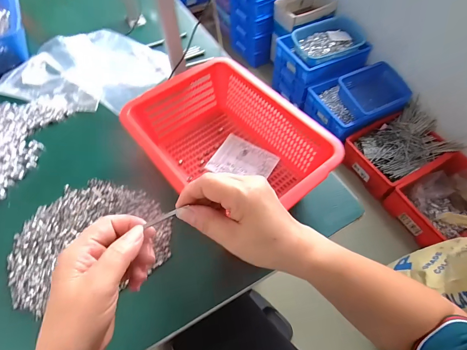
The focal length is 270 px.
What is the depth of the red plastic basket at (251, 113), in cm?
45.6
